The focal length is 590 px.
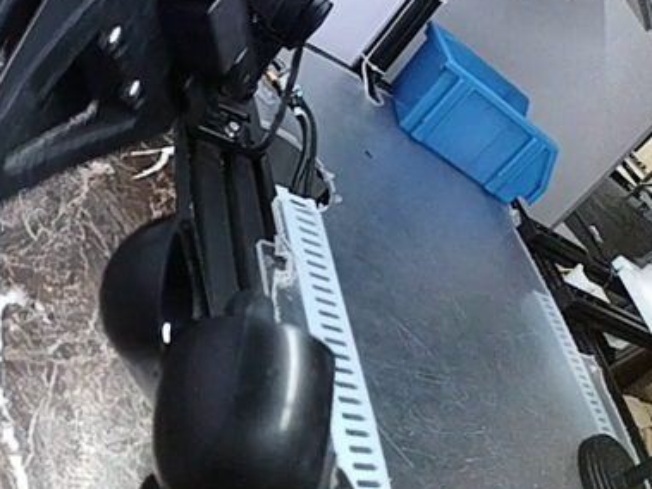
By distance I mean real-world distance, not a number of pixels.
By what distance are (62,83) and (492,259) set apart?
553mm

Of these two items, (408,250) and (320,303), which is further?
(408,250)

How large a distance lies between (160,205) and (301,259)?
0.11 meters

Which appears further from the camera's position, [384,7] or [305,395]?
[384,7]

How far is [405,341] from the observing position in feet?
1.42

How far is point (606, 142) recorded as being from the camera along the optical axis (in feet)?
4.22

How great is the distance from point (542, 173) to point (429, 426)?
497mm

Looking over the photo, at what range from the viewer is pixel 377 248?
497 mm

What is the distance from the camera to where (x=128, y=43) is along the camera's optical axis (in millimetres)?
168

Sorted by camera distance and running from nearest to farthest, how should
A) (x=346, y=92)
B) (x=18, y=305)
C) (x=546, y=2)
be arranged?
(x=18, y=305), (x=346, y=92), (x=546, y=2)

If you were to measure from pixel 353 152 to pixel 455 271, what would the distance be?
156 mm

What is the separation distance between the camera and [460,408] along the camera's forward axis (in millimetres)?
421

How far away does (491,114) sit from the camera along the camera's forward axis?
71.8 centimetres

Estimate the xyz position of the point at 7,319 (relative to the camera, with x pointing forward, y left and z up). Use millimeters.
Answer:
(242, 144, -37)

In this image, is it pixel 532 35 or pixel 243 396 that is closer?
pixel 243 396

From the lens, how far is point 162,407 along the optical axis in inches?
2.78

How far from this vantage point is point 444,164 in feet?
2.48

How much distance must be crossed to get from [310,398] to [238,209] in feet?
1.14

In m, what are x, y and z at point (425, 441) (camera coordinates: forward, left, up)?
(0.372, -0.068, -0.129)

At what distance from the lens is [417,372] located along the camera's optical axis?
41.7 cm

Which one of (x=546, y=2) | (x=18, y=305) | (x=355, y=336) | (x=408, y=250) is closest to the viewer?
(x=18, y=305)

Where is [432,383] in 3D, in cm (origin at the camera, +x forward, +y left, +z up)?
(42.2, -7.9, -10.1)
